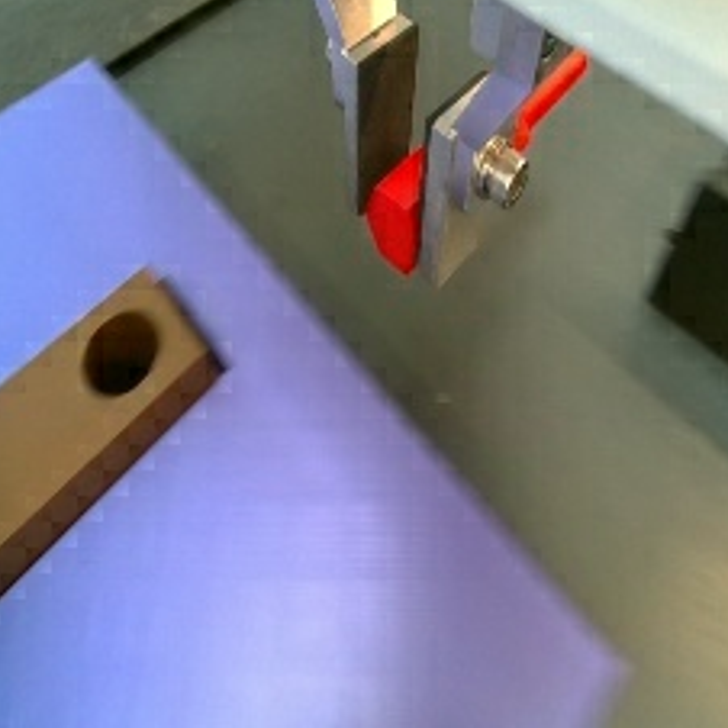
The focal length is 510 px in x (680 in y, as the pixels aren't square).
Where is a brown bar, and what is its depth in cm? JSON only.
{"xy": [88, 420], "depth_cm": 11.4}
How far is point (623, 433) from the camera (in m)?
0.18
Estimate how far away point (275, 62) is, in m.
0.28
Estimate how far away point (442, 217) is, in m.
0.13
